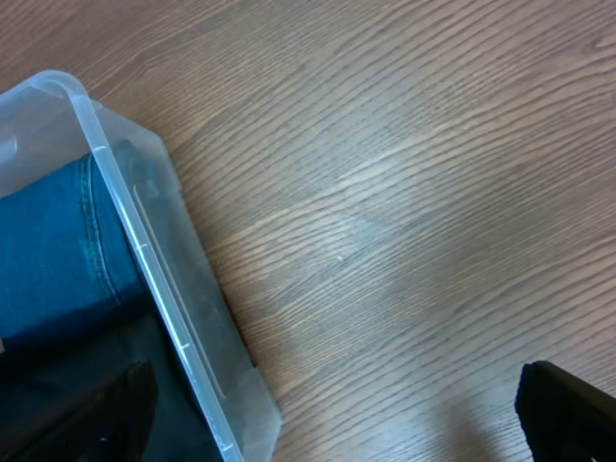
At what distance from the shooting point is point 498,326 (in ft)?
1.281

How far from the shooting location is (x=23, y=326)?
1.341 ft

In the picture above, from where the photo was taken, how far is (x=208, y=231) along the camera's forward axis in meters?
0.450

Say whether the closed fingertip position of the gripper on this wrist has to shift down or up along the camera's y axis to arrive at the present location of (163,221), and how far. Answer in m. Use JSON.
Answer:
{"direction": "up", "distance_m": 0.043}

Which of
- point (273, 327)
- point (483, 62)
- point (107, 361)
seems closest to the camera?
point (107, 361)

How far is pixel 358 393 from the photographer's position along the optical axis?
423mm

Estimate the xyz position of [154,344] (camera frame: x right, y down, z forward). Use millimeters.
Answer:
(-118, 88, 332)

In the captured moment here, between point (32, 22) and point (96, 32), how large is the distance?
0.266 feet

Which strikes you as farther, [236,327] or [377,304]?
[236,327]

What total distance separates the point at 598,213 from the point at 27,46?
628 millimetres

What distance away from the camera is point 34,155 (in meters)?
0.404

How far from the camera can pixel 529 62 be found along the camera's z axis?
0.375 m

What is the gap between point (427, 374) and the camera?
407 millimetres

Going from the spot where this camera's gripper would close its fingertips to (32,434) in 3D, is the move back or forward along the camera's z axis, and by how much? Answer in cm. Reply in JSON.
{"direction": "back", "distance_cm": 3.2}

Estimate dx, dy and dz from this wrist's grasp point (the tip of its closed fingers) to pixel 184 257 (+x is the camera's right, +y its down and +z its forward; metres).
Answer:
(-0.120, -0.010, 0.299)

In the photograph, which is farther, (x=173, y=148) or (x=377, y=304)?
(x=173, y=148)

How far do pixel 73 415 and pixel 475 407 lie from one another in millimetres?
412

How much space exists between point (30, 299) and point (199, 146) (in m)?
0.216

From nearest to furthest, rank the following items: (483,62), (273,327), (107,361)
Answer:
1. (107,361)
2. (483,62)
3. (273,327)

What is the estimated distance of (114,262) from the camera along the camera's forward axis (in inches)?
15.11

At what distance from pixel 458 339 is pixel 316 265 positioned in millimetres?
159

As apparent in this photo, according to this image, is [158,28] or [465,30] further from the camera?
[158,28]

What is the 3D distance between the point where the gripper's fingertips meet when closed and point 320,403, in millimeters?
367

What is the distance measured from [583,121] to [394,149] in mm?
175

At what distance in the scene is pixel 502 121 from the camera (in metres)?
0.382

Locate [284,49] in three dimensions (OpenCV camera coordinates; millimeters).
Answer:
(-23, -185, 424)

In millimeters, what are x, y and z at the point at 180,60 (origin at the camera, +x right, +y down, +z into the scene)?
(-134, -180, 449)
